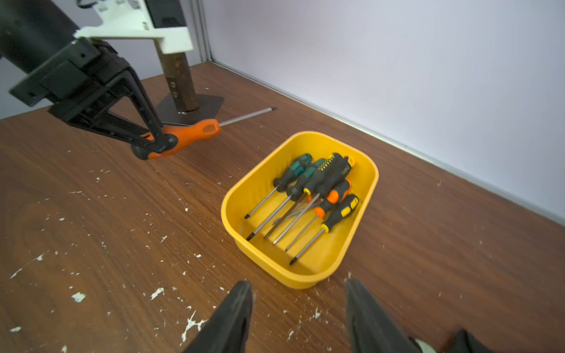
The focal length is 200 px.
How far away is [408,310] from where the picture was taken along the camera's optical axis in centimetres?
25.7

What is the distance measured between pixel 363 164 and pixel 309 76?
0.336 m

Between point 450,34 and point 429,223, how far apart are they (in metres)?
0.332

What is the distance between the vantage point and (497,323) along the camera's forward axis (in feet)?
0.822

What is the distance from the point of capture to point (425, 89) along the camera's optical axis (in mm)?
427

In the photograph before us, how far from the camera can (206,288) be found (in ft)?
0.867

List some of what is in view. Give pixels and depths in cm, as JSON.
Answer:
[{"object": "storage box", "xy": [305, 280], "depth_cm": 21.2}]

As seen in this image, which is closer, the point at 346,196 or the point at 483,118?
the point at 346,196

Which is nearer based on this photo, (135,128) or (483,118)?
(135,128)

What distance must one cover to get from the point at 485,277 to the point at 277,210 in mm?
330

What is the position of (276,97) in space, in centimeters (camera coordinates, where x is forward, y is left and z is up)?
(65.5, 1.8, 23.9)

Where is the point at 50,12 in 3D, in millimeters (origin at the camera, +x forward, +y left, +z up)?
(179, 194, 128)

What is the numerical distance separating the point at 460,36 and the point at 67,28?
1.830 feet

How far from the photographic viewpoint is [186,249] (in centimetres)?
30.0

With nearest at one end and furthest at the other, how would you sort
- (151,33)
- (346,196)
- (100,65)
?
(100,65), (151,33), (346,196)

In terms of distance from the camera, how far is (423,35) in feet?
1.273

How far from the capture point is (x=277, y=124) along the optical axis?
0.547 metres

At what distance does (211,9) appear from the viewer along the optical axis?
2.187ft
